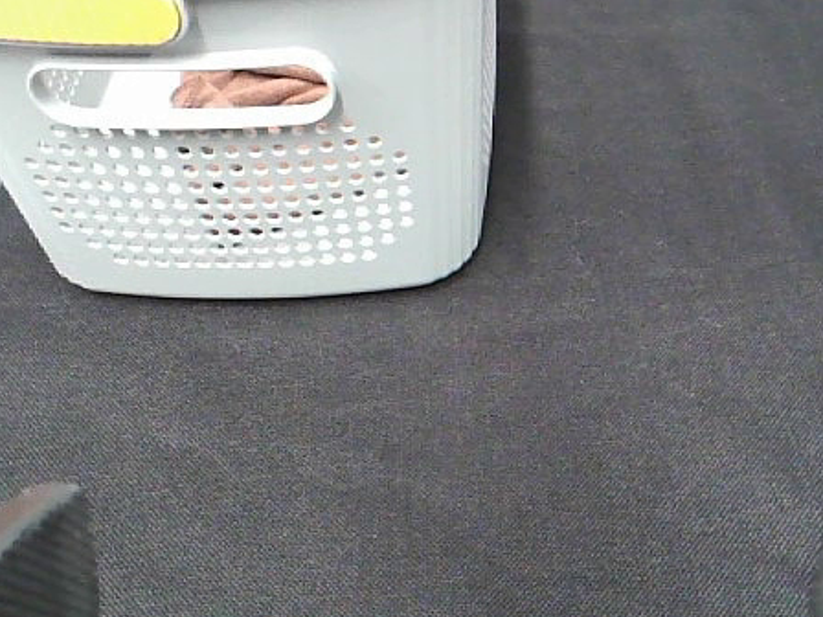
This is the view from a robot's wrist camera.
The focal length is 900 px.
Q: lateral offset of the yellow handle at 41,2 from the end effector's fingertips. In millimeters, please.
Left: 135 mm
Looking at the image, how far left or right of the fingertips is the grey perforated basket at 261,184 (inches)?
Left: 3.0 in
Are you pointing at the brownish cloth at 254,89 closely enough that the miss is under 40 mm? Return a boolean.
False
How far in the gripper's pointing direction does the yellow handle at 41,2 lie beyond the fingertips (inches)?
Roughly 8.6 in
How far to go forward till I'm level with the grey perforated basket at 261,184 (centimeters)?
Roughly 26.6 cm
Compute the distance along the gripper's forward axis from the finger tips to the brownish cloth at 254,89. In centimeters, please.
Roughly 31.1 cm
